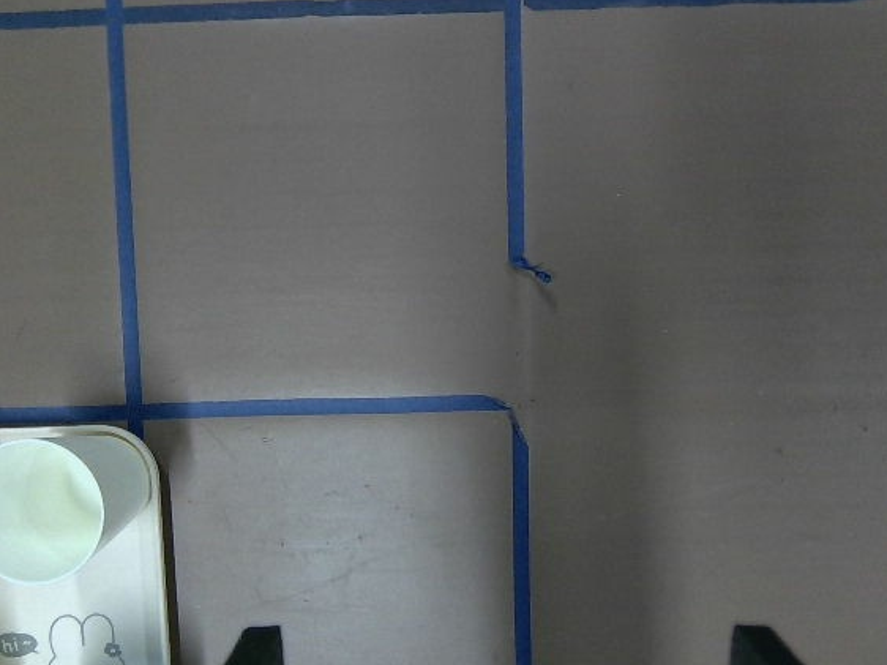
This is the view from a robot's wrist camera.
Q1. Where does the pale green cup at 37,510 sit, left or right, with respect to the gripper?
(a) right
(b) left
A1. b

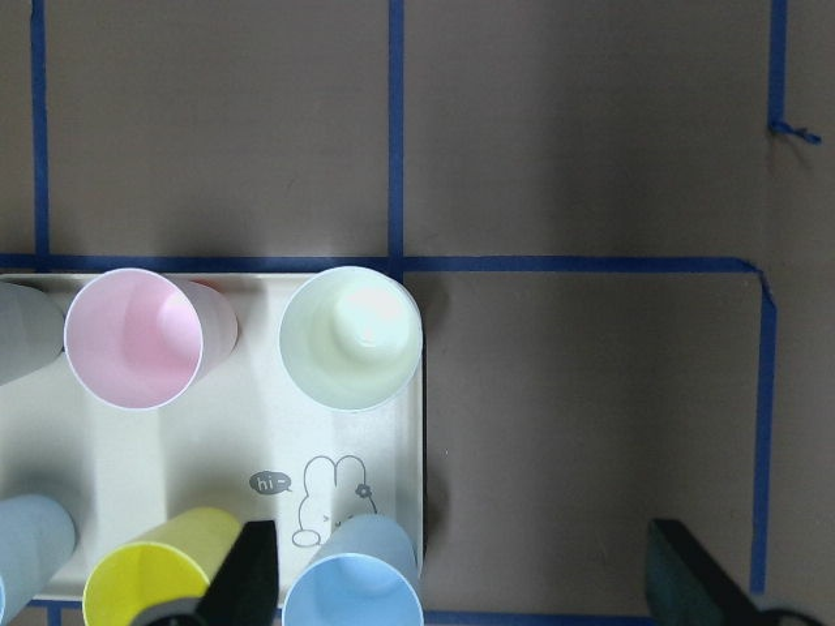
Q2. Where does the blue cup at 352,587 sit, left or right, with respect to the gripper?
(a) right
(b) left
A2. b

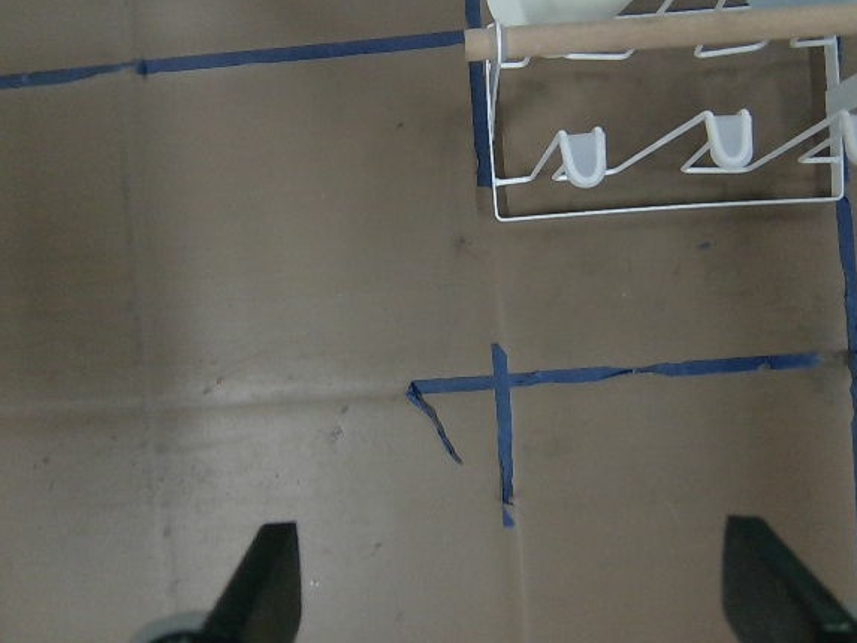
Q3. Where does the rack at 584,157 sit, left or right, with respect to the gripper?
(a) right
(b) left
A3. a

